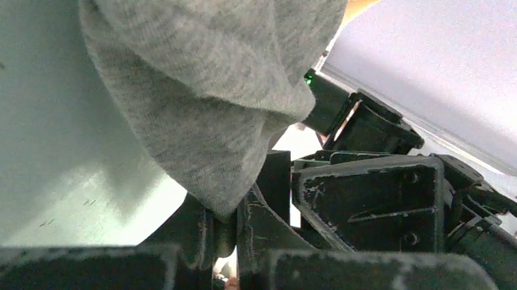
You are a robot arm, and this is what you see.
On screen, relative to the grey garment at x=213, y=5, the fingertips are lower.
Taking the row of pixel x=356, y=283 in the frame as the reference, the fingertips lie above it.
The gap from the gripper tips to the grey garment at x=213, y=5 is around 9 centimetres.
